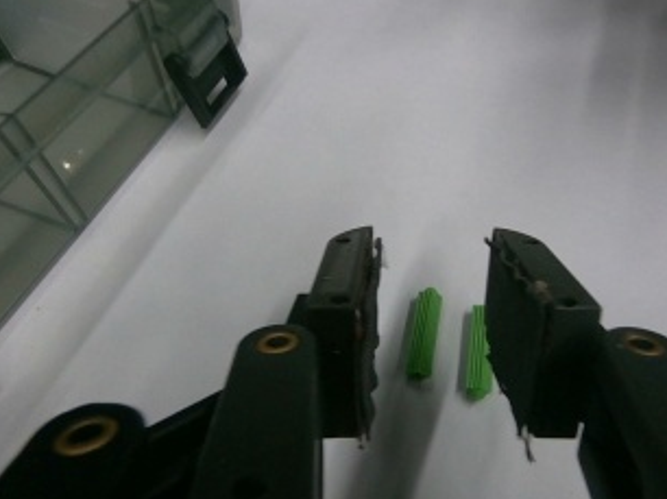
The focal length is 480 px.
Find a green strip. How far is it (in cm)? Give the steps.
Position in the image: (423, 330)
Endpoints: (417, 378), (430, 288)
Size in the image = sqrt((430 - 417)^2 + (378 - 288)^2) = 91 px
Actual size: about 2.5 cm
Distance from the camera = focal length * actual size / size in the image = 480 * 2.5 / 91 = 13.2 cm
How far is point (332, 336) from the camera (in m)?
0.075
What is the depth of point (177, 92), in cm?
14.9
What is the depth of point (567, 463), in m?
0.117
